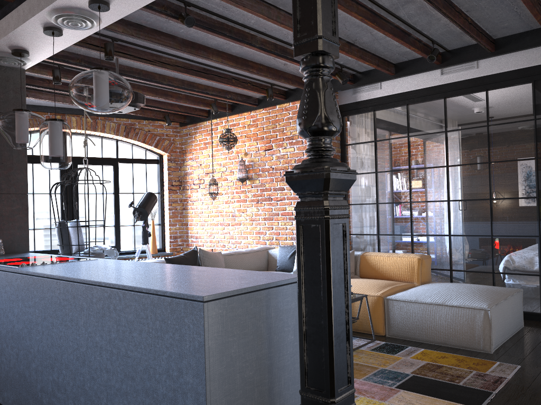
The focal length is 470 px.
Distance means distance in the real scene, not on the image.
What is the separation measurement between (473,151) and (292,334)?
12.2 feet

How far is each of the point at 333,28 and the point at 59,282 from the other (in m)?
1.74

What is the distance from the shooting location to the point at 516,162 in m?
4.61

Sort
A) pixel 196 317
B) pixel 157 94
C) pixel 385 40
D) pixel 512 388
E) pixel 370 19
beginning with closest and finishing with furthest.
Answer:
pixel 196 317, pixel 512 388, pixel 370 19, pixel 385 40, pixel 157 94

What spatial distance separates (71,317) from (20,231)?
210cm

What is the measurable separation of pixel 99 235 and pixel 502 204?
4197 centimetres

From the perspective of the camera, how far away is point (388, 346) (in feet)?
12.4

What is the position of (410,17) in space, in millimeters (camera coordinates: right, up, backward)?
(1173, 1584, -3932)

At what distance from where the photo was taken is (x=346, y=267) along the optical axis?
1.70 m

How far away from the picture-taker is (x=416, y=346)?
12.4 feet

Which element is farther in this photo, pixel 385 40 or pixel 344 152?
pixel 344 152

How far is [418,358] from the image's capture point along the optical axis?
346 cm

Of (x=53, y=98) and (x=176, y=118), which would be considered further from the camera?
(x=176, y=118)

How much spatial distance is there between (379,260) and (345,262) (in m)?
3.42

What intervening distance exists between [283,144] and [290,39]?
6.73ft

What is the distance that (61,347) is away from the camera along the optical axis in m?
2.30

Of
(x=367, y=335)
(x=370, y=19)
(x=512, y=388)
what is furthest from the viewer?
(x=367, y=335)

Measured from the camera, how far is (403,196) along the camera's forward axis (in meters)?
5.40

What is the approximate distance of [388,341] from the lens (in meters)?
3.96

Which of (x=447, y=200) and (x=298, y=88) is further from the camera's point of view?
(x=298, y=88)

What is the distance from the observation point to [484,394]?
9.08 ft

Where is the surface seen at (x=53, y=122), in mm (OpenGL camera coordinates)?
(-1439, 555, -3109)

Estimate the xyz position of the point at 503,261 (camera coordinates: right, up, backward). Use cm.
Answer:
(234, -57, -470)
